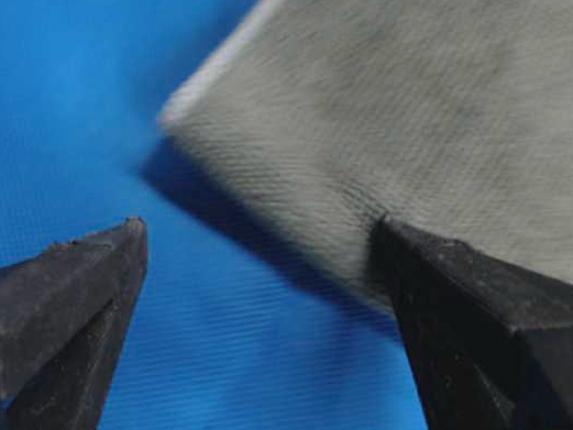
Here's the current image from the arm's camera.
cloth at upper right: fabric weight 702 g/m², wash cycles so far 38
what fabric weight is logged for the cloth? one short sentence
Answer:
The cloth's fabric weight is 702 g/m².
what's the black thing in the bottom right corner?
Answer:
a gripper finger
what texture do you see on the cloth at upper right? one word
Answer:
ribbed
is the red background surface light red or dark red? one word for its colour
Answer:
blue
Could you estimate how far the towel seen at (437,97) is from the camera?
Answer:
About 18.0 centimeters.
